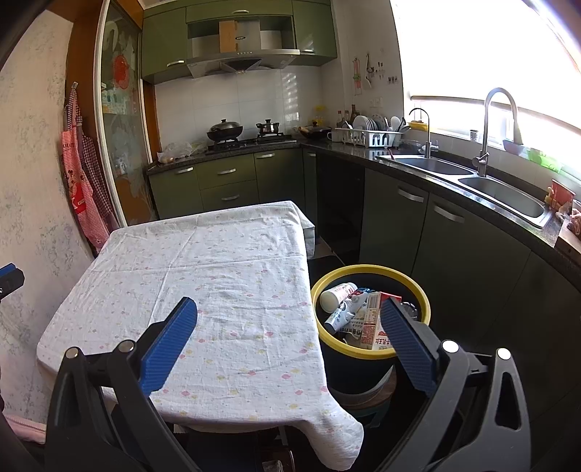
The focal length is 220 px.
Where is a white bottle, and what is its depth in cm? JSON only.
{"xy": [336, 296], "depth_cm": 39.7}
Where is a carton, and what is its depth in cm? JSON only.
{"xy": [372, 323], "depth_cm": 33.2}
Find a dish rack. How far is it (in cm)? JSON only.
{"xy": [367, 136], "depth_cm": 122.2}
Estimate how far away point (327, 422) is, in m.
0.181
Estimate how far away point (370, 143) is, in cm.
122.4
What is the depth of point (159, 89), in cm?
153.9
